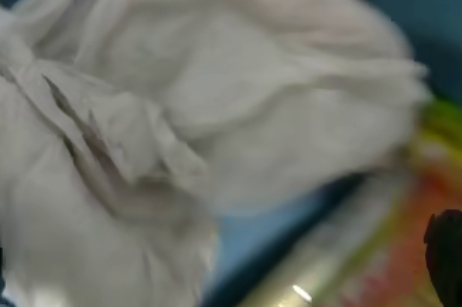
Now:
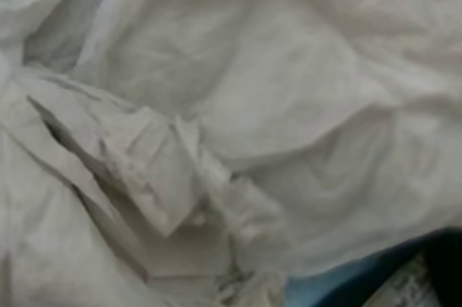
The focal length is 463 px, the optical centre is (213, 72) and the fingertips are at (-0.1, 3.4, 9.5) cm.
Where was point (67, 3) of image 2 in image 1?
[65, 16]
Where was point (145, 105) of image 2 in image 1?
[126, 90]
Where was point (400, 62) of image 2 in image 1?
[310, 51]
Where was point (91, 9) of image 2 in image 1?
[82, 19]
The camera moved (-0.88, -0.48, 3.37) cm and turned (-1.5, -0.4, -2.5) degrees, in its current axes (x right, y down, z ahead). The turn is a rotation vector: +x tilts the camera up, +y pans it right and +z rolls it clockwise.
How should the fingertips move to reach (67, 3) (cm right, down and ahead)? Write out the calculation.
Match in image 1: (65, 16)
Lens distortion: small
Without the rotation = (65, 16) rotated by (1.5, 0.4, 2.5) degrees = (71, -3)
Shift in y = -3 − 3 = -6 px, too small to triangulate
Depth ≈ 8.7 cm
Right of the camera = (x − centre x) × depth ÷ focal length = (67 − 213) × 8.7 ÷ 463 = -2.7 cm
Down from the camera = (y − centre y) × depth ÷ focal length = (3 − 72) × 8.7 ÷ 463 = -1.3 cm
From the fingertips = (right, down, depth) − fingertips = (-2.7, -1.3, 8.7) − (-0.1, 3.4, 9.5) = (-2.6, -4.7, -0.8) cm
Is that point where the fingertips would close? no
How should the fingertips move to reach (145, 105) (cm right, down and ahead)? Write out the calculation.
Match in image 1: (126, 90)
Lens distortion: small
Without the rotation = (126, 90) rotated by (1.5, 0.4, 2.5) degrees = (129, 74)
Shift in y = 74 − 105 = -31 px
Pixels from centre = 74 − 72 = 2 px
Depth = (focal length × move down − pixels from centre × move ahead) ÷ shift = (463 × (-0.48) − 2 × 3.37) ÷ (-31) = (-222.24 − 6.74) ÷ (-31) = -228.98 ÷ (-31) = 7.4 cm
Right of the camera = (x − centre x) × depth ÷ focal length = (145 − 213) × 7.4 ÷ 463 = -1.1 cm
Down from the camera = (y − centre y) × depth ÷ focal length = (105 − 72) × 7.4 ÷ 463 = 0.5 cm
From the fingertips = (right, down, depth) − fingertips = (-1.1, 0.5, 7.4) − (-0.1, 3.4, 9.5) = (-1.0, -2.9, -2.1) cm
Is that point where the fingertips would close? no
